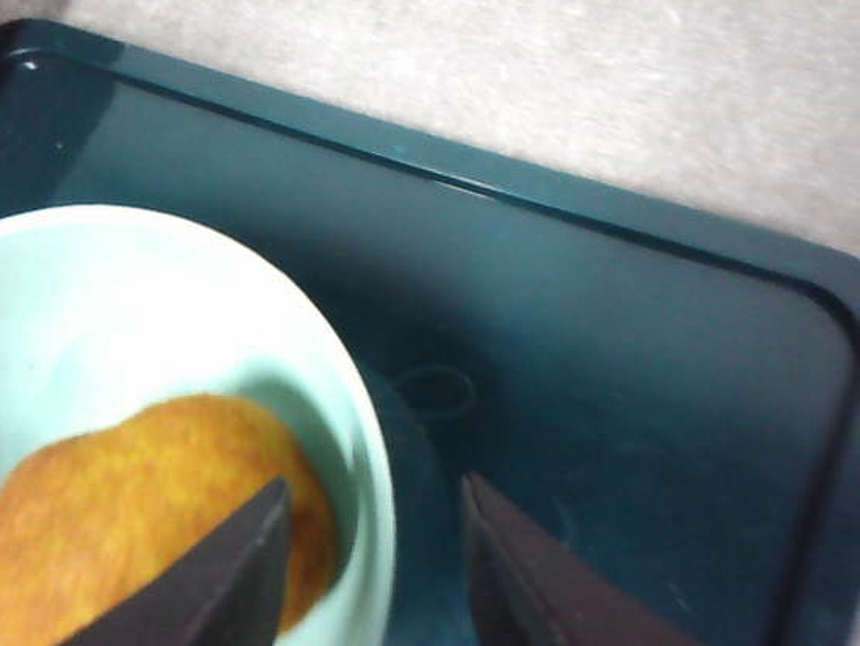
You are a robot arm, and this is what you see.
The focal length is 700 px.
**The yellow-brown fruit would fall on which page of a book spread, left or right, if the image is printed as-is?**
left

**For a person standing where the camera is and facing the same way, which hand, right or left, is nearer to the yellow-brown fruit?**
left

